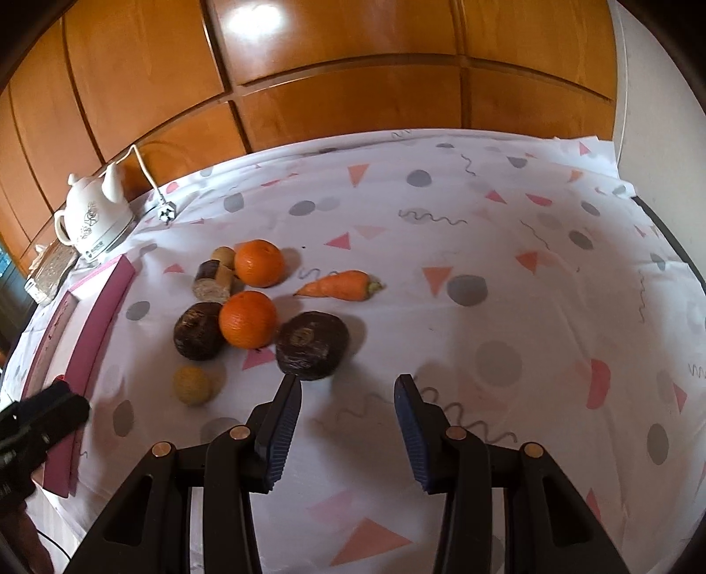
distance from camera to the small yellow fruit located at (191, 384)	139 millimeters
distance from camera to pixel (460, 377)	136 millimeters
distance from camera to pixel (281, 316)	188 millimeters
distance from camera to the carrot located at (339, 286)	180 millimeters
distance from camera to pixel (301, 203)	291 millimeters
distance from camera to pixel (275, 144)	400 millimeters
